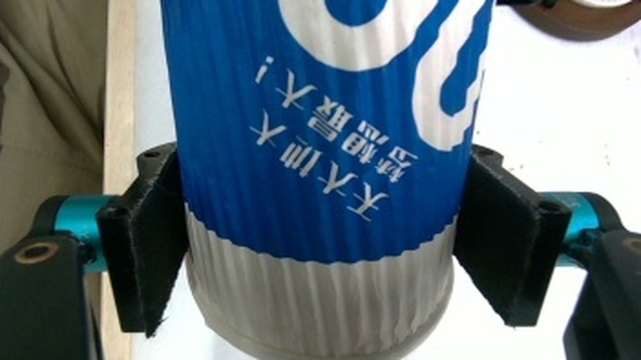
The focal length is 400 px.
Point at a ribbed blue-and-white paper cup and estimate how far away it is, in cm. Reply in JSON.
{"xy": [324, 59], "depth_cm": 6.1}
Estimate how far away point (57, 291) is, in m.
0.061
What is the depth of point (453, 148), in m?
0.076
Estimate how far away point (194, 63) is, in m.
0.069
